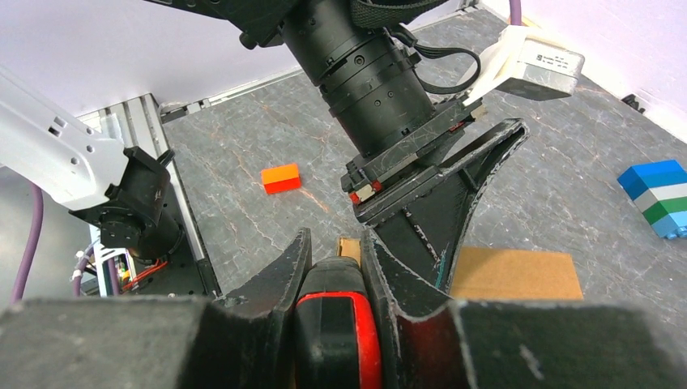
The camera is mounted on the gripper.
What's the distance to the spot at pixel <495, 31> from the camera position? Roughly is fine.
approximately 71 cm
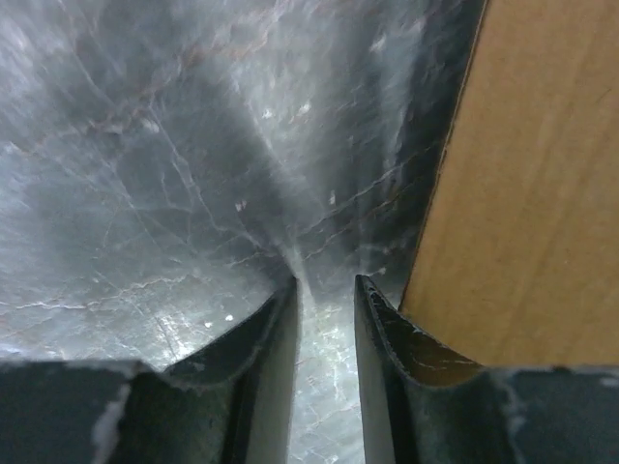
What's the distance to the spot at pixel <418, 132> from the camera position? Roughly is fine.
approximately 14 cm
